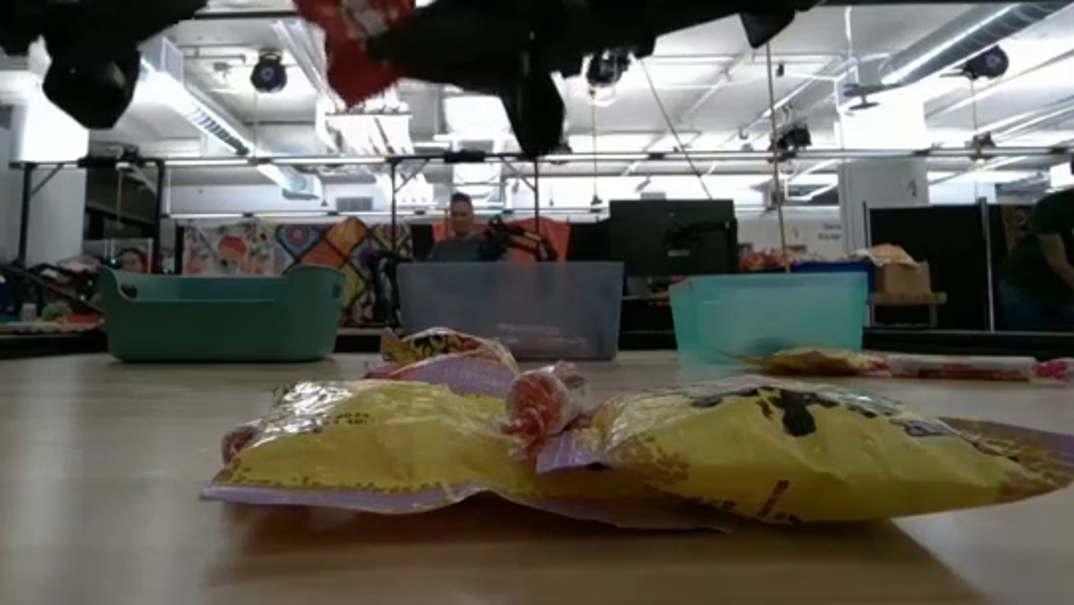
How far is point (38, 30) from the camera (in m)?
0.343
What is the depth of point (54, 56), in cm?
35.4
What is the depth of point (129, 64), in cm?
42.1
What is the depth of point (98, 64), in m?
0.353
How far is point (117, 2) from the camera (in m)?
0.349
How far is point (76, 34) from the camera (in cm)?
34.4
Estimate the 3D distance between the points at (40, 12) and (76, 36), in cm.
2.3
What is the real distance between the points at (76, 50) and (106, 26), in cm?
2.0
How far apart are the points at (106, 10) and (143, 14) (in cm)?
2.5
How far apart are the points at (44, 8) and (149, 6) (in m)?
0.064
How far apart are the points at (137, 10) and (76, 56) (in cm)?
4.1
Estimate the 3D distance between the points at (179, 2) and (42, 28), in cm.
7.6
